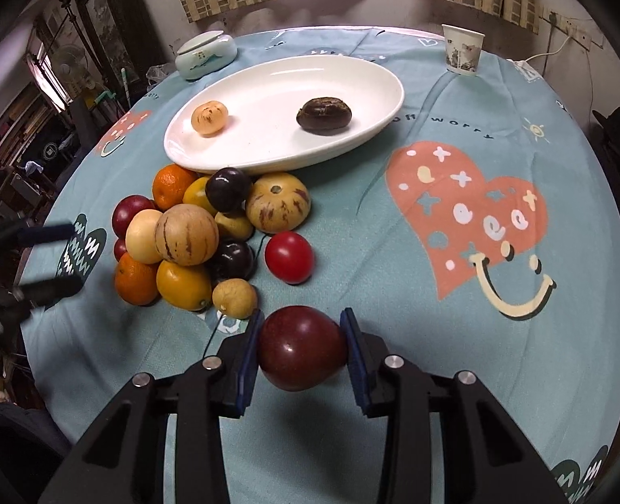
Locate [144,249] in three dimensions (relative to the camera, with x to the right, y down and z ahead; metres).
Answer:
(-0.110, -0.001, 0.139)

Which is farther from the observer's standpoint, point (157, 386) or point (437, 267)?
point (437, 267)

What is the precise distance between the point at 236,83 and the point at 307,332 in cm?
33.8

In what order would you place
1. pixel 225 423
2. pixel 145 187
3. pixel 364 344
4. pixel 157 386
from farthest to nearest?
pixel 145 187, pixel 225 423, pixel 364 344, pixel 157 386

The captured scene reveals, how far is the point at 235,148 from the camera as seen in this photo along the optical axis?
222mm

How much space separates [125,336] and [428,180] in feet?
0.91

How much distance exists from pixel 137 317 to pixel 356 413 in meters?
0.18

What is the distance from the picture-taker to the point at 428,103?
0.744 ft

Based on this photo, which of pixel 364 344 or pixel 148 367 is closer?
pixel 364 344

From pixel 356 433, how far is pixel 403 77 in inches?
15.24

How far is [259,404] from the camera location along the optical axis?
12.7cm

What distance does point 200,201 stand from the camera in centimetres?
17.0

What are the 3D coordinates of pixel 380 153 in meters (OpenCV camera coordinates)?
(0.060, -0.084, 0.195)

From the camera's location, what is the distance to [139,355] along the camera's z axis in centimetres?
14.7

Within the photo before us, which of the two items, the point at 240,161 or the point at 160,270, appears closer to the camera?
the point at 160,270

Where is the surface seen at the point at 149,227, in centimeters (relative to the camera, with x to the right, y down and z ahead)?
(-10.5, -1.6, 13.8)

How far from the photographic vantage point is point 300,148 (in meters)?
0.20

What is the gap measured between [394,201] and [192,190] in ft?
0.50

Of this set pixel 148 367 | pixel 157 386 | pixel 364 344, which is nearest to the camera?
pixel 157 386

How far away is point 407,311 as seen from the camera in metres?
0.14

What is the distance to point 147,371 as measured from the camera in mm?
141

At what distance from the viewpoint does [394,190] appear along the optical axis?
0.18 m

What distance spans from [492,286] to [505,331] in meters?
0.03
